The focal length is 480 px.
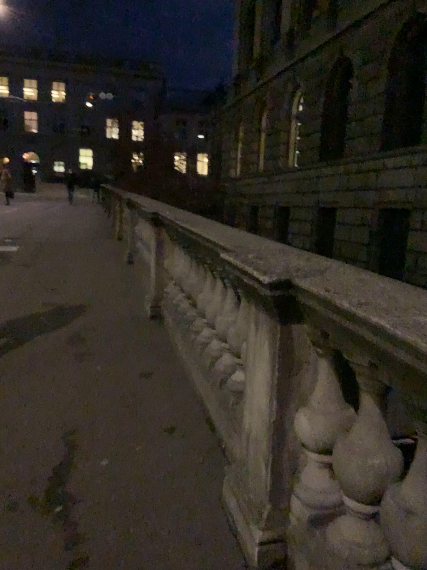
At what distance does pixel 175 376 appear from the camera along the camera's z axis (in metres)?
3.34

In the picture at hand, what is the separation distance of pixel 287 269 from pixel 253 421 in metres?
0.64

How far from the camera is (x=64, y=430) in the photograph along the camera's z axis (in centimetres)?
257

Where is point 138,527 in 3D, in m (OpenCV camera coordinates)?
(-0.29, 0.97, 1.86)

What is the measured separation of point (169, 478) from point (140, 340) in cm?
196

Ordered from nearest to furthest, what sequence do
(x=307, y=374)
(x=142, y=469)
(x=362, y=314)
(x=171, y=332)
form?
(x=362, y=314) < (x=307, y=374) < (x=142, y=469) < (x=171, y=332)

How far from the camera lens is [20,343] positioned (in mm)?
3949

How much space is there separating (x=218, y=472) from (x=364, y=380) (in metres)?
1.21

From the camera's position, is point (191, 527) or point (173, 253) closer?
point (191, 527)

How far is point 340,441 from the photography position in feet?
4.82

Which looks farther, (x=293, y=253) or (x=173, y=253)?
(x=173, y=253)

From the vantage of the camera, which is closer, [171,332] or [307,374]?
[307,374]

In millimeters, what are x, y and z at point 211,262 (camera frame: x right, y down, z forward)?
(-9, -105, 3123)

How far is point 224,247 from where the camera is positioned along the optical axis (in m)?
2.05

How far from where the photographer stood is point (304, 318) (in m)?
1.51

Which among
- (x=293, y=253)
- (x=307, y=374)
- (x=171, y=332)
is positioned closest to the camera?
(x=307, y=374)

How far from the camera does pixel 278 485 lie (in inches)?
66.9

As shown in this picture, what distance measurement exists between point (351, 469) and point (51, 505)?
4.23 ft

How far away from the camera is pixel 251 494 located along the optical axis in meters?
1.79

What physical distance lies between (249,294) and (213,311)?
3.65ft

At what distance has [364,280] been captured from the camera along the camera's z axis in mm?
1430

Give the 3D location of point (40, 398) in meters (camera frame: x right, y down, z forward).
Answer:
(-1.06, 0.73, 2.93)

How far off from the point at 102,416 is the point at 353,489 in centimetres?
171
